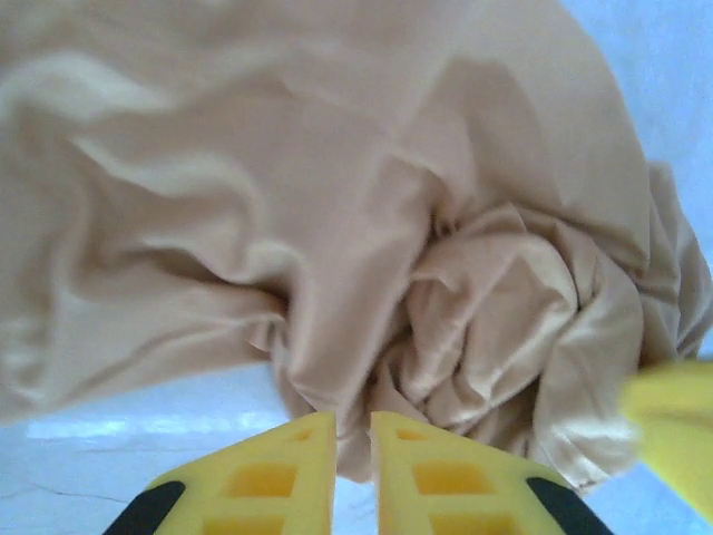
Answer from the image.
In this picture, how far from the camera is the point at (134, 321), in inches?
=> It's roughly 5.2 in from the lens.
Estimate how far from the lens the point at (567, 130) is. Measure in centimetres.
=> 17.0 cm or so.
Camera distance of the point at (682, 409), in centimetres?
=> The depth is 16.7 cm.
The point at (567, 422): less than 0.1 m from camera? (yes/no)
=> no
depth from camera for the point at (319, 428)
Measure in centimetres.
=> Depth: 8.0 cm.
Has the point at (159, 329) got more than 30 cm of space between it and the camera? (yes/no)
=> no
